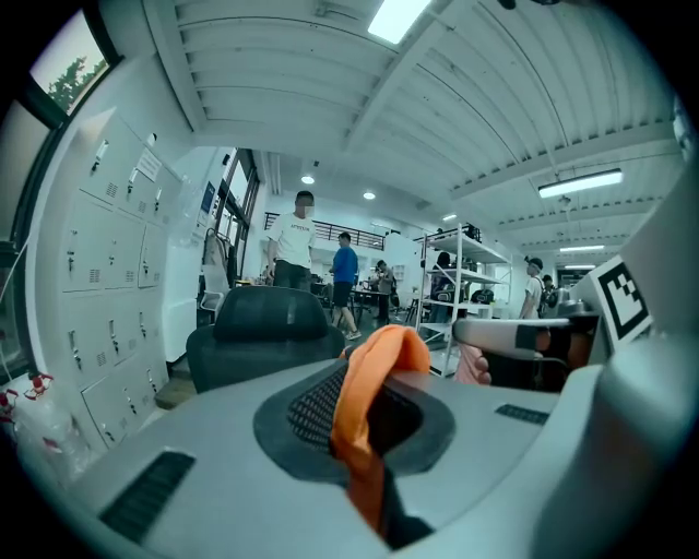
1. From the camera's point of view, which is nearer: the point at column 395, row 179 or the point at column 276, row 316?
the point at column 276, row 316
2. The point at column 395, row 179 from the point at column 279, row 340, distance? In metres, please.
roughly 2.41 metres
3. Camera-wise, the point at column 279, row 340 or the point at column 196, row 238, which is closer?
the point at column 279, row 340
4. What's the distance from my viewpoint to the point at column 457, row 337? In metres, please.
roughly 0.14 metres
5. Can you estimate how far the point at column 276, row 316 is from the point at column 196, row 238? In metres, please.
roughly 2.55 metres
